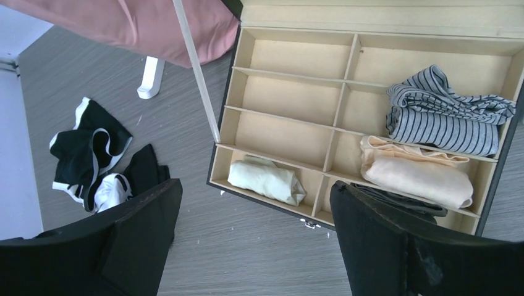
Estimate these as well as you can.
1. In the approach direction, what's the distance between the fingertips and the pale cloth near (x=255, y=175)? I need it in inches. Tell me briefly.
About 5.2 in, forward only.
